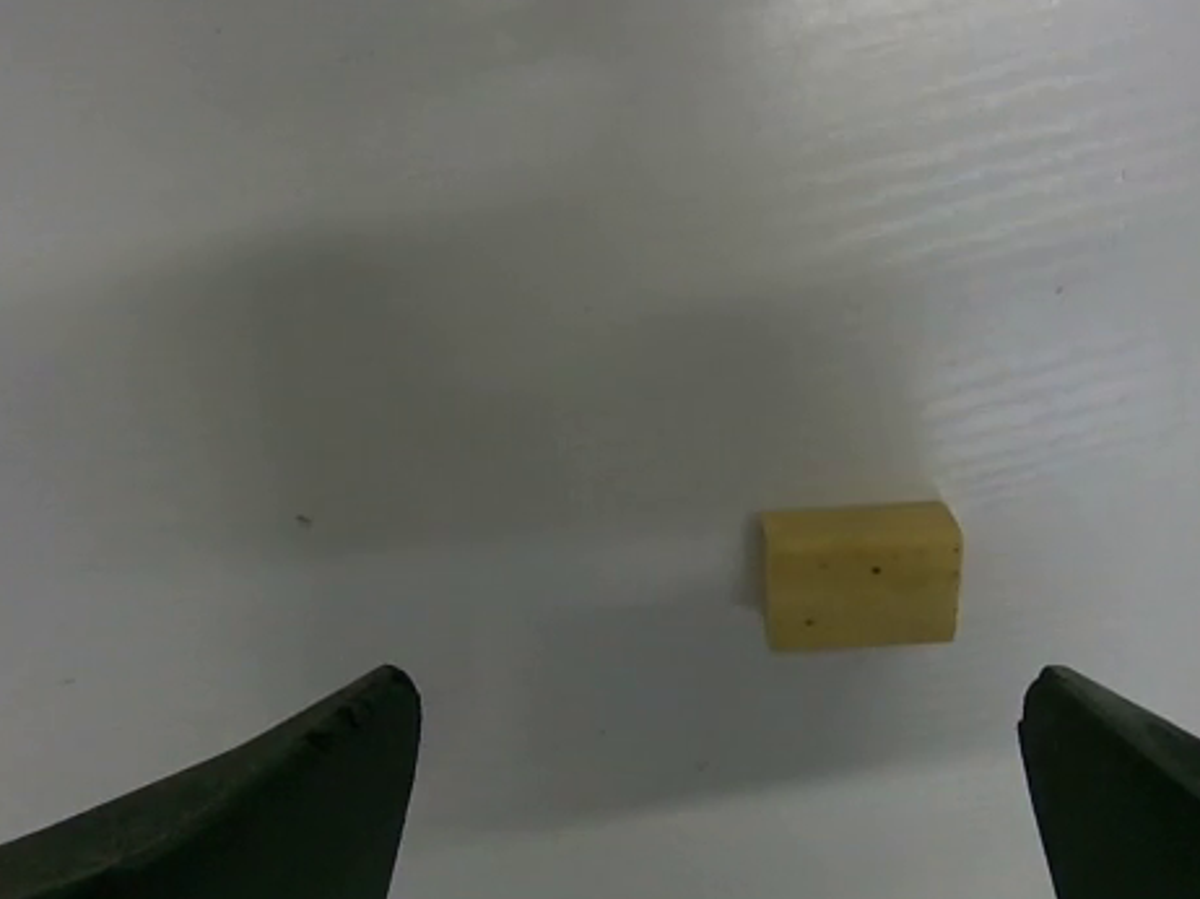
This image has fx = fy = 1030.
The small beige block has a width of 3.1 cm.
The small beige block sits 16.4 cm from the camera.
